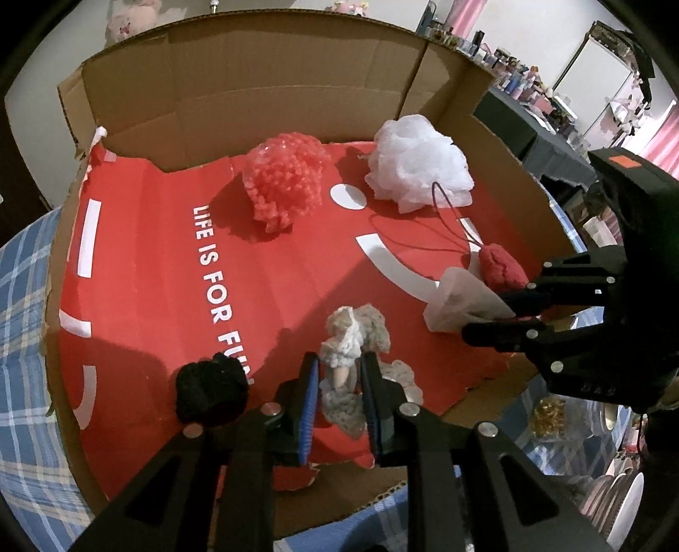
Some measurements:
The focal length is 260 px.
How far from the camera would you say point (394,395) is? In millimetres, please. A rough figure will do.
Answer: Roughly 91 millimeters.
Is point (231,440) located more distant from the camera compared to point (357,84)?
Answer: No.
How much farther from the viewer is point (478,311) than point (174,393)? In millimetres, please. A rough figure will do.
Answer: Roughly 40 millimeters.
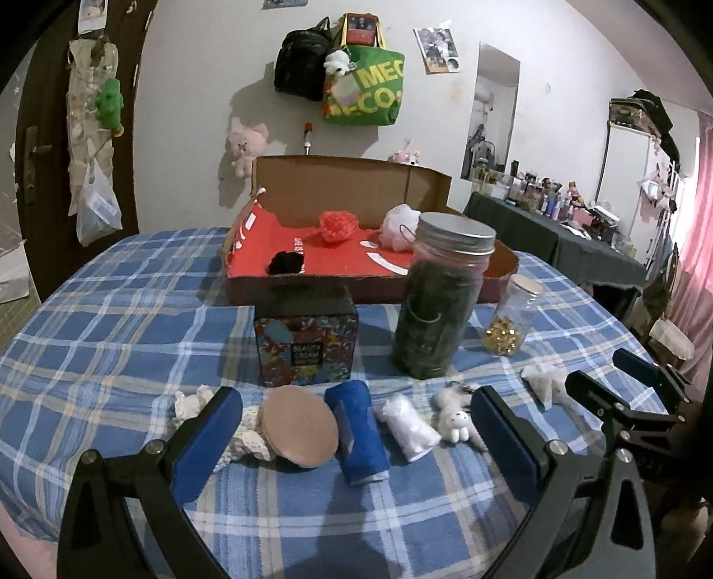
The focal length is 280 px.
How far from the camera would you say point (142,211) is? In millimetres, please. A rough figure will do.
Answer: Roughly 1145 millimeters.
Is point (354,412) located more distant from the camera compared to point (413,128)?
Answer: No.
How much farther from the viewer is point (193,248) than point (586,390)? In millimetres, please. A rough figure will do.
Answer: Roughly 278 millimeters.
